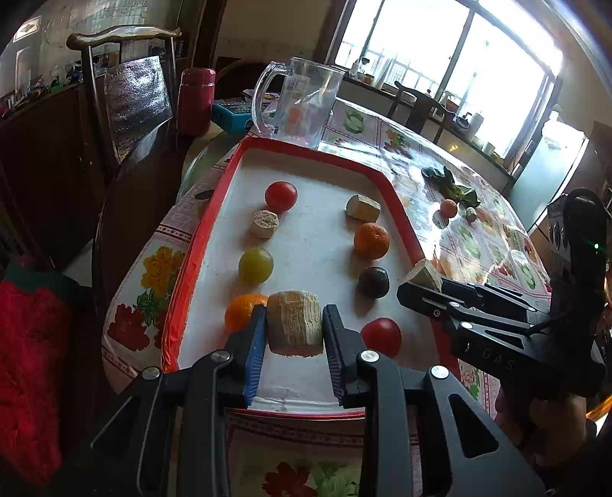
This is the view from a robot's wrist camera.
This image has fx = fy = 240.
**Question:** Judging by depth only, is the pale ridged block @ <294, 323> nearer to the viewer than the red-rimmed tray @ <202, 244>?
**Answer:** yes

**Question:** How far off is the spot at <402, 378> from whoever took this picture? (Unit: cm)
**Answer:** 6.9 centimeters

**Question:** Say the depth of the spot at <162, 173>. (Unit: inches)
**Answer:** 11.3 inches

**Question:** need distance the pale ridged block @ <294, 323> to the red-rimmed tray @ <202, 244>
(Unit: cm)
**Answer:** 9.7 centimeters

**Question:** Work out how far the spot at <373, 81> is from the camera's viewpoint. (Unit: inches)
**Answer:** 50.2 inches

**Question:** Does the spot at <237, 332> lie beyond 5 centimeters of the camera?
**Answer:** yes

